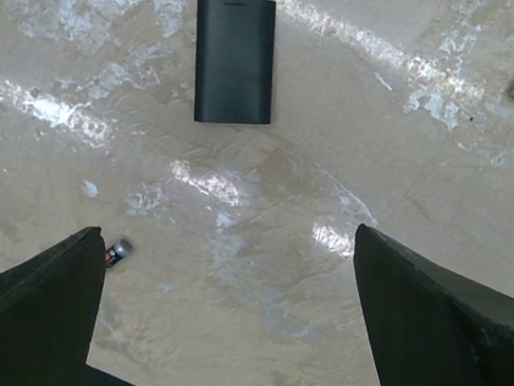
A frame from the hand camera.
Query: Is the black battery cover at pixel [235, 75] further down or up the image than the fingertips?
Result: up
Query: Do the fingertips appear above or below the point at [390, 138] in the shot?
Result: below
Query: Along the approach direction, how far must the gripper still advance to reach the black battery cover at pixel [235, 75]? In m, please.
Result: around 0.11 m
